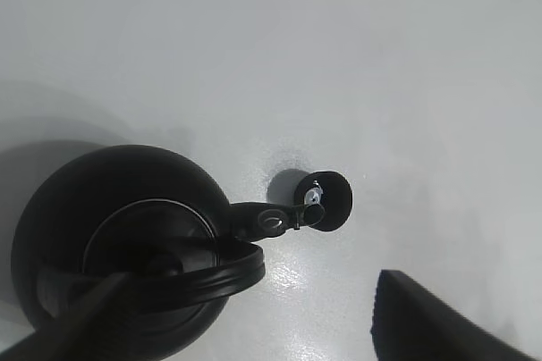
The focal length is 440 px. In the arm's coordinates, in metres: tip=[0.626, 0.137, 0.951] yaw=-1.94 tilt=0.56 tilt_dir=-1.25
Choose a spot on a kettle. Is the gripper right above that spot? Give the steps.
Kettle: at (113, 251)
Spot straight below the gripper: (149, 245)
Error right in the picture ≈ -0.018 m
Error up in the picture ≈ -0.001 m
Picture right, in the arm's axes = (cos(yaw), sin(yaw)) = (cos(-1.94), sin(-1.94)) = (-0.361, -0.933)
Picture up, in the arm's axes = (-sin(yaw), cos(yaw)) = (0.933, -0.361)
Move = error right × picture right + error up × picture up = -0.018 × (-0.361, -0.933) + (-0.001) × (0.933, -0.361) = (0.006, 0.017) m
New position = tip + move = (0.626, 0.137) + (0.006, 0.017) = (0.632, 0.154) m
Length of the move = √(0.006² + 0.017²) = 0.018 m
Lined up (within 0.02 m)? 0.018 < 0.02, so yes
